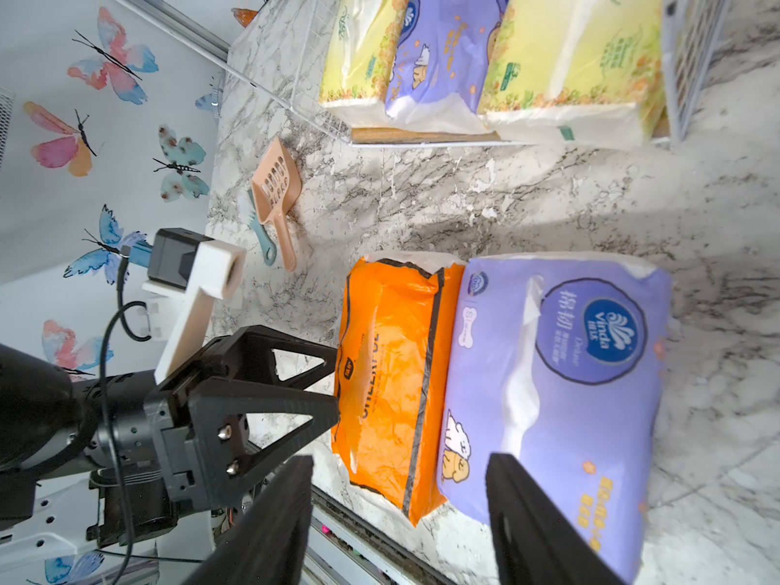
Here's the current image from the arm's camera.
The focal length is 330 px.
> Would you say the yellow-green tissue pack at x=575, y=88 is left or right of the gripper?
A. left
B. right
B
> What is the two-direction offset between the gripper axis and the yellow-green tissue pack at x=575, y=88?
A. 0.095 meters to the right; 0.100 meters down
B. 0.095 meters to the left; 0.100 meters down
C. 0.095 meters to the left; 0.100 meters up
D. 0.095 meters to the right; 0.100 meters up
D
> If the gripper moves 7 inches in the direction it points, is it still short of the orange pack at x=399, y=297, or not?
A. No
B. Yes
A
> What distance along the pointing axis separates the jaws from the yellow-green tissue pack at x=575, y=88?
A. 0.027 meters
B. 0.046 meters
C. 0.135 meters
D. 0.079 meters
C
